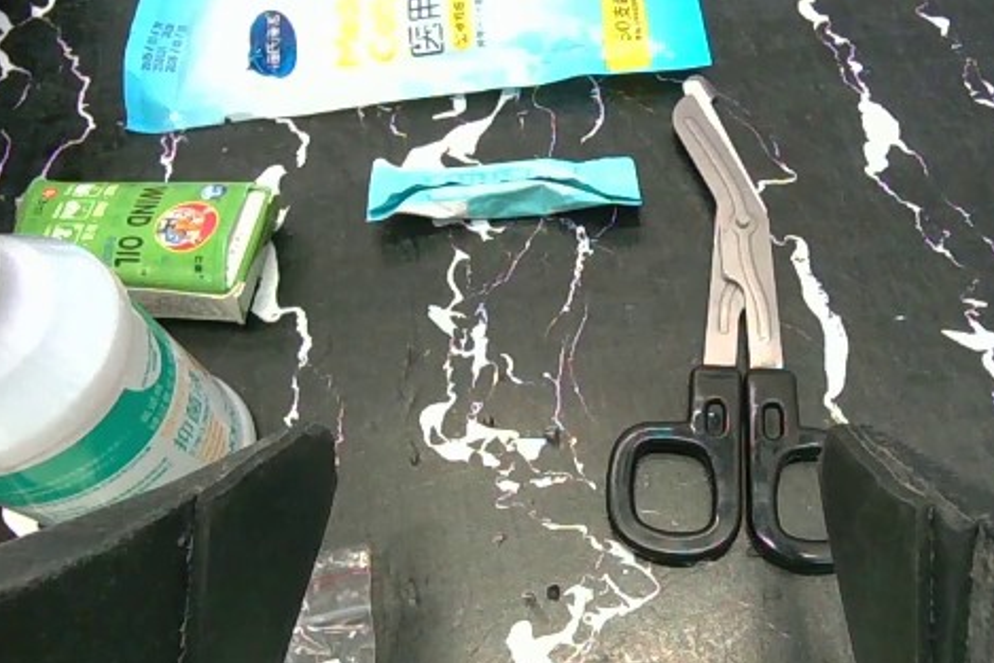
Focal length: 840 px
Is the pointing axis of your fingers within 3.9cm of the scissors seen at (730, 359)? -> no
In this image, how far are the gripper's fingertips from the green box seen at (153, 231)? Answer in a sentence. -> The distance separating the green box seen at (153, 231) from the fingertips is 12.7cm.
From the wrist camera, does the white bottle seen at (47, 380) show up left or right of the gripper? Answer in a sentence. -> Relative to the gripper, the white bottle seen at (47, 380) is on the left.
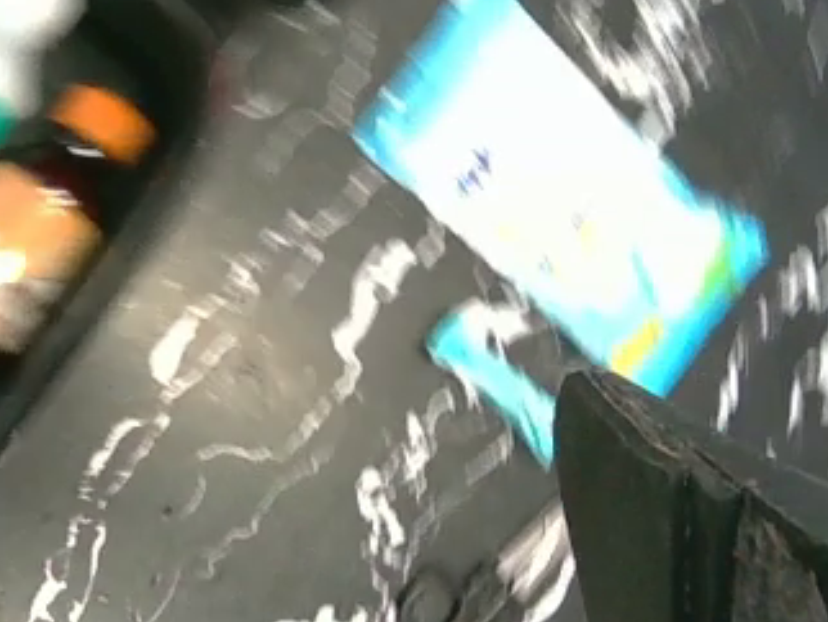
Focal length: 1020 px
In this image, how far are the gripper's fingertips from the blue packet? Answer in a sentence. -> The distance separating the blue packet from the fingertips is 29.6cm.
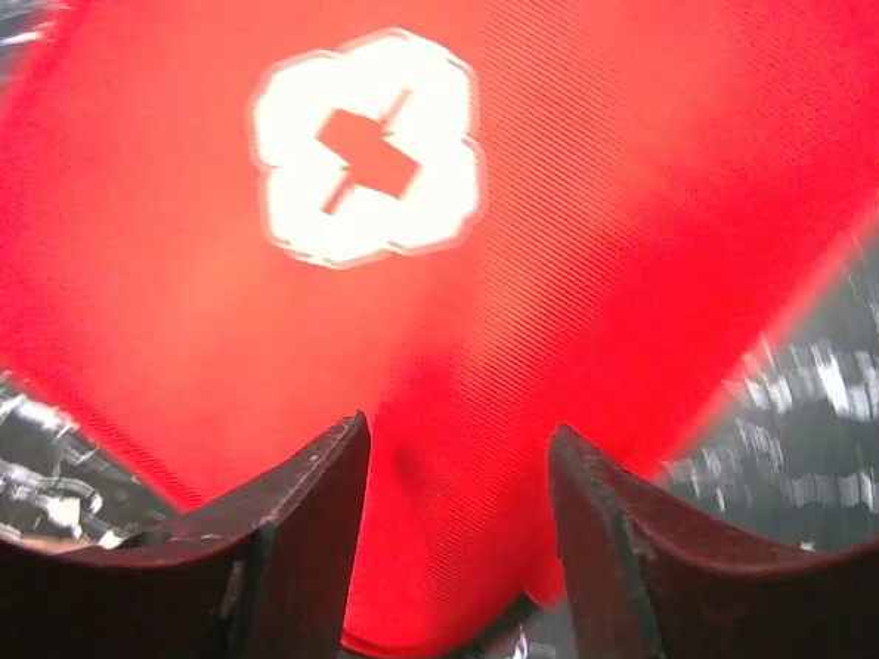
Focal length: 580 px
In this image, how far are the gripper's fingertips from the white cross? Answer in a sentence. -> The distance separating the white cross from the fingertips is 8.4cm.
